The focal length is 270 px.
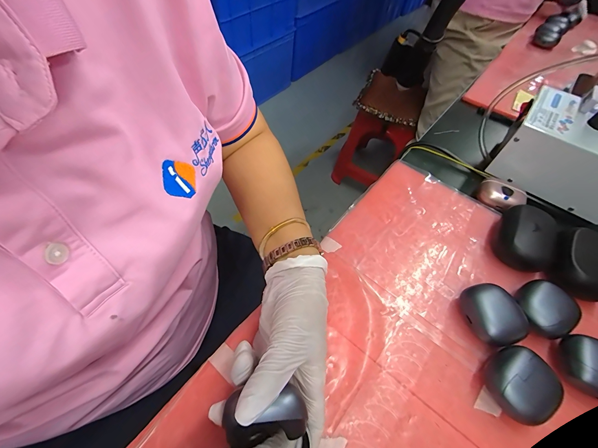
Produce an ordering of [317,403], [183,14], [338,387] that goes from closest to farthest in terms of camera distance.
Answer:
1. [183,14]
2. [317,403]
3. [338,387]

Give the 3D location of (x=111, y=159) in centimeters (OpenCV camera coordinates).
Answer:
(-11.1, -3.8, 16.2)

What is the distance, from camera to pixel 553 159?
0.345 metres

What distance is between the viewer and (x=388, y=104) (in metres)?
1.195

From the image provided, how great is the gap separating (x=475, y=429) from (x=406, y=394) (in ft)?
0.193

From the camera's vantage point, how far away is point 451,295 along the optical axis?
297 mm

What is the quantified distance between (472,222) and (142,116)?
381 millimetres

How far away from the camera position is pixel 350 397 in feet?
0.781

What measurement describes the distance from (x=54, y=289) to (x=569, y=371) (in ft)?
1.337

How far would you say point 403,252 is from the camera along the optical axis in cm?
32.6

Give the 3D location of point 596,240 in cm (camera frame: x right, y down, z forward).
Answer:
(34.0, 1.9, 31.4)

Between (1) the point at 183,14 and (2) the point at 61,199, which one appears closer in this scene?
(2) the point at 61,199

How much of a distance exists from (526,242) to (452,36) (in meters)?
0.756

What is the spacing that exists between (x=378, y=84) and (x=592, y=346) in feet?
3.925

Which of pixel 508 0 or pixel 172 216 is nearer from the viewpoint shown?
pixel 172 216

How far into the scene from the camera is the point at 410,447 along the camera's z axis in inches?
8.65

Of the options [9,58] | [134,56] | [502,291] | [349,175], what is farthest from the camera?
[349,175]

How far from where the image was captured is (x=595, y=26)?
2.547 ft

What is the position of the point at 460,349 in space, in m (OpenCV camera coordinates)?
(0.156, 0.122, 0.266)

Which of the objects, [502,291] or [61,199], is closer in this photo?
[61,199]

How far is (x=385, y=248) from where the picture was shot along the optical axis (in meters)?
0.328

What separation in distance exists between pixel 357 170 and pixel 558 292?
3.337ft

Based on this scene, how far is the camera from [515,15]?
709 mm
